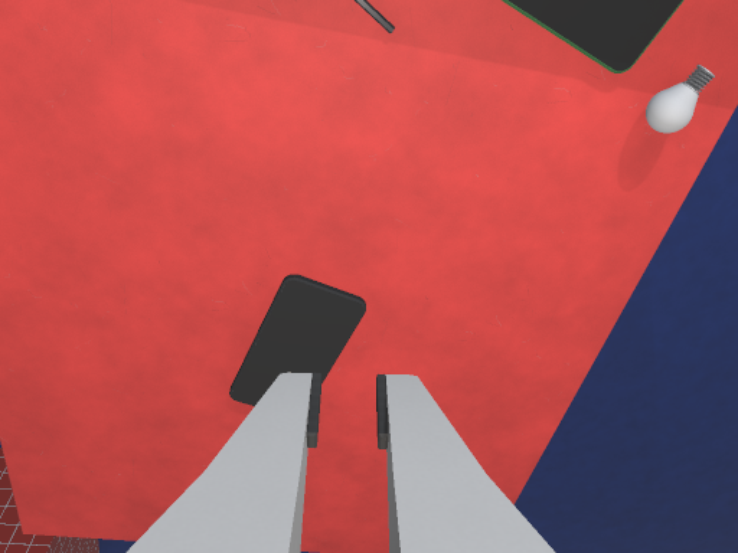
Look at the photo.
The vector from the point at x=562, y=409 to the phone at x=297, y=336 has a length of 27.6 centimetres.
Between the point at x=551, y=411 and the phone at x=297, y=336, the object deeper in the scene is the point at x=551, y=411.
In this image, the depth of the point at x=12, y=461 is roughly 57.8 centimetres.
